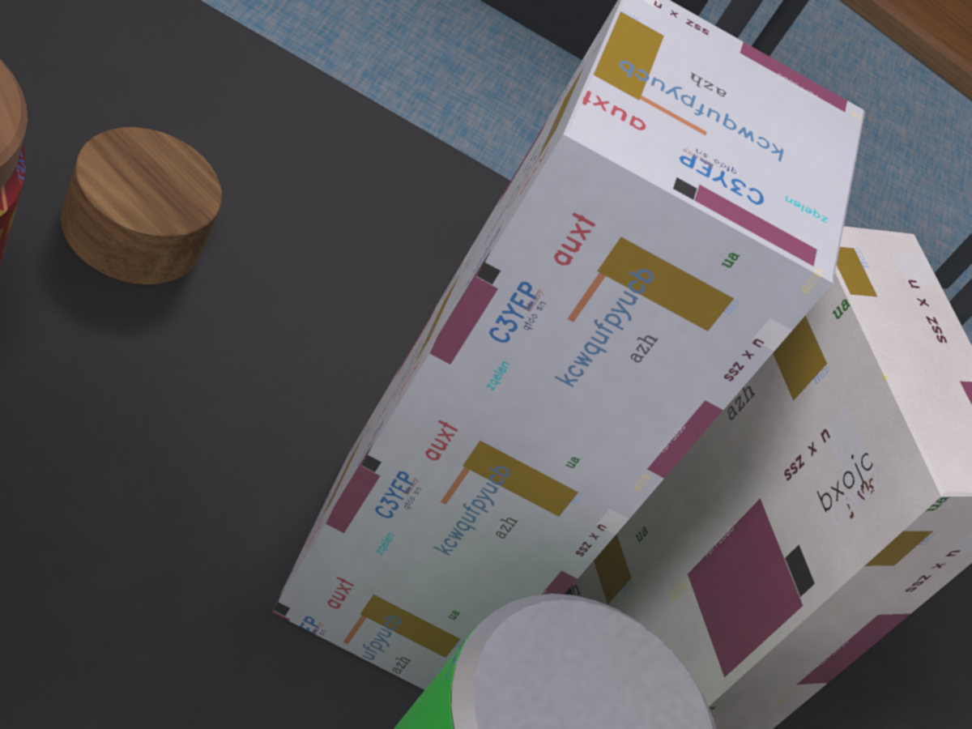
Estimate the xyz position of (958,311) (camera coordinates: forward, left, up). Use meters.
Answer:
(1.673, -0.506, 0.057)

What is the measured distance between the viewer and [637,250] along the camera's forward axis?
359 millimetres

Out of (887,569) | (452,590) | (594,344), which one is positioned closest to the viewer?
(594,344)

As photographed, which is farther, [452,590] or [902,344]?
[452,590]

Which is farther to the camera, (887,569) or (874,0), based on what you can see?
(874,0)

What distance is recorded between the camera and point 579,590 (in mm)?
543

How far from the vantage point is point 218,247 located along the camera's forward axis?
581 millimetres

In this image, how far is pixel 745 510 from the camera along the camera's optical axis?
1.513 ft

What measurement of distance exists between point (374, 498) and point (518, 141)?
1.520 metres

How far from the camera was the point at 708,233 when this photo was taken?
0.350m

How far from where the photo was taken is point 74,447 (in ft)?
1.648

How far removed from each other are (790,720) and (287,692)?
18.6 cm

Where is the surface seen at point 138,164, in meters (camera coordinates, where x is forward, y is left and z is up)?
(0.552, 0.123, 0.071)

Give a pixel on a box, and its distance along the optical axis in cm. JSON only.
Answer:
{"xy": [583, 336], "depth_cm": 38.0}

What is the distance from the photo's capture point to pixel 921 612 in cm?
61.2

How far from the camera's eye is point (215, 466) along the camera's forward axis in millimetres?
520

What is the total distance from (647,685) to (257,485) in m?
0.177

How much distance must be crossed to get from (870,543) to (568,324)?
0.344 feet
